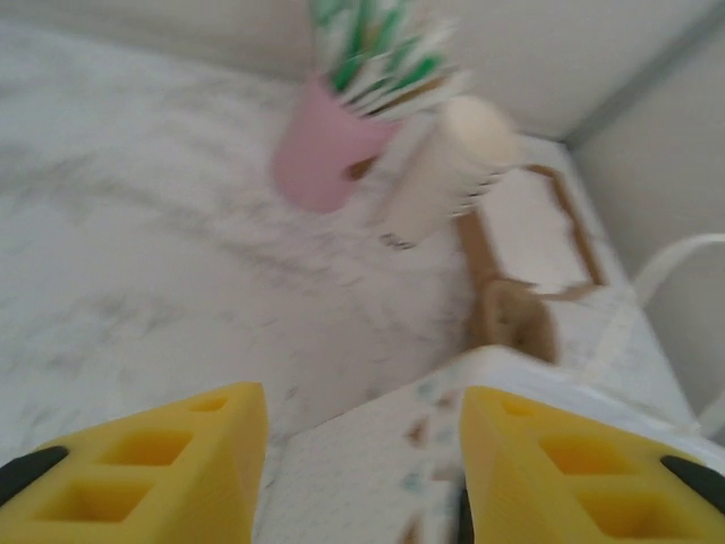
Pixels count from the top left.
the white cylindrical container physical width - 82 millimeters
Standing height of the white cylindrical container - 189 millimeters
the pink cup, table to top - 146 millimeters
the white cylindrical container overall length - 192 millimeters
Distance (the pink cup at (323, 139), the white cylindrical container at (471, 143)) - 145 millimeters
